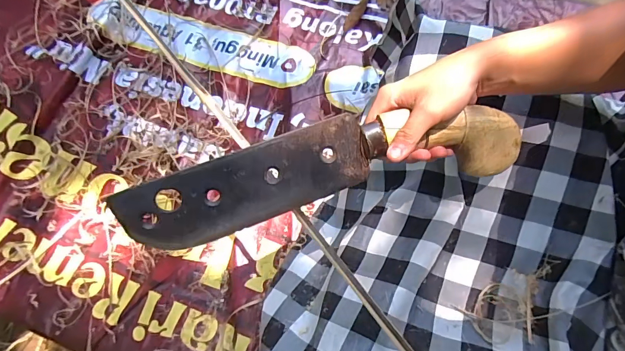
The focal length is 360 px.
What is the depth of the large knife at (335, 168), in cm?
33.6
